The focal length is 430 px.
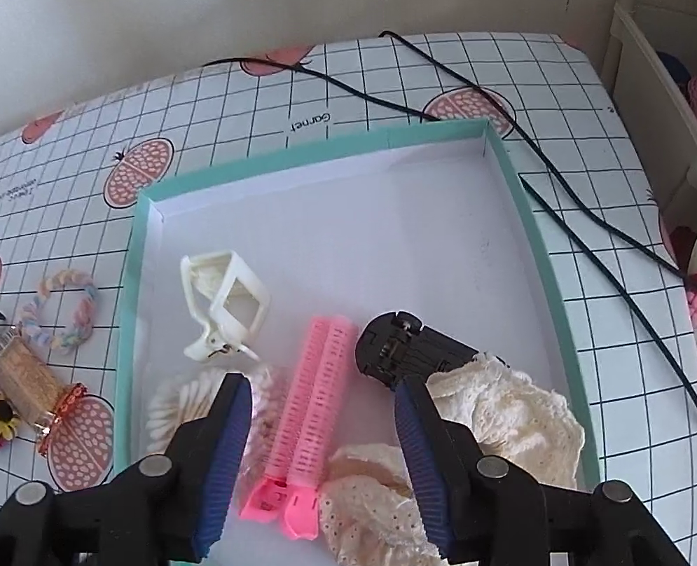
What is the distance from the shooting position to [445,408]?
154 mm

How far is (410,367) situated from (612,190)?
0.599 feet

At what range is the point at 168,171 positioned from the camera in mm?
306

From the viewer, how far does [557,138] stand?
10.40 inches

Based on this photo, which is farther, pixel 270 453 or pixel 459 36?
pixel 459 36

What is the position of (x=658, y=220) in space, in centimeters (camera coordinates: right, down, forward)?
(20.4, -3.9, 22.7)

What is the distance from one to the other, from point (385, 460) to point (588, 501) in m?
0.099

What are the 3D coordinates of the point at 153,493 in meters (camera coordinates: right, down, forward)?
(-0.035, 0.039, 0.067)

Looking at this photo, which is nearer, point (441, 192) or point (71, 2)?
point (441, 192)

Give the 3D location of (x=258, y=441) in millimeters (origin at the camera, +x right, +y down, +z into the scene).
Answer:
(-41, 74, 188)

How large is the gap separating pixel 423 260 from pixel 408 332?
5.6cm

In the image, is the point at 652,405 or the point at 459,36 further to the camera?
the point at 459,36

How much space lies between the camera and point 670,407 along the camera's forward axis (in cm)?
18.3

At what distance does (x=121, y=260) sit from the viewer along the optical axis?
0.278m

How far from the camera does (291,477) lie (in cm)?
17.6

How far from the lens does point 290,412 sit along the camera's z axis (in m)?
0.190

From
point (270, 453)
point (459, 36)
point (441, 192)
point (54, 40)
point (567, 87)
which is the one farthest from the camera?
point (54, 40)

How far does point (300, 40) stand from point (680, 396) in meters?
0.462

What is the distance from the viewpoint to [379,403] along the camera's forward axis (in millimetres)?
208

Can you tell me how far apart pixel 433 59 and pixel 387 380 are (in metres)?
0.261

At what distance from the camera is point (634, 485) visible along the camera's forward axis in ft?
0.563

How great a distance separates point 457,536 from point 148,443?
0.609 feet

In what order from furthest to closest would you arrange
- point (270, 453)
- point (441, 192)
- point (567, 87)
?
point (567, 87)
point (441, 192)
point (270, 453)
